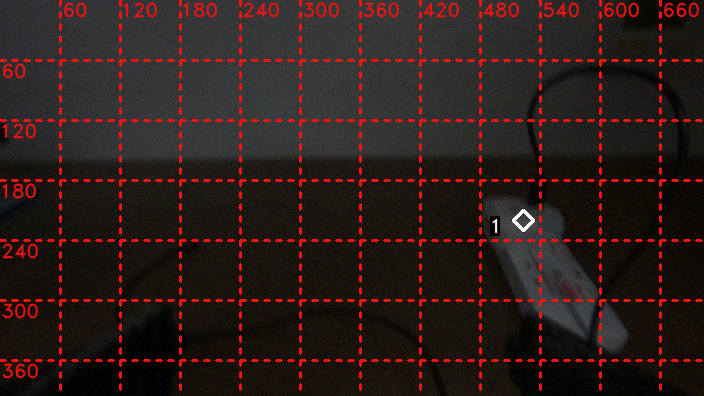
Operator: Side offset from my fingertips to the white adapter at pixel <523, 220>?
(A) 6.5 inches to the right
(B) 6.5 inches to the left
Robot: (A)
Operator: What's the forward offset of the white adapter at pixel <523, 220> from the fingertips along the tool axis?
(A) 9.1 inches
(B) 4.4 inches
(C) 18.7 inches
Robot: (A)
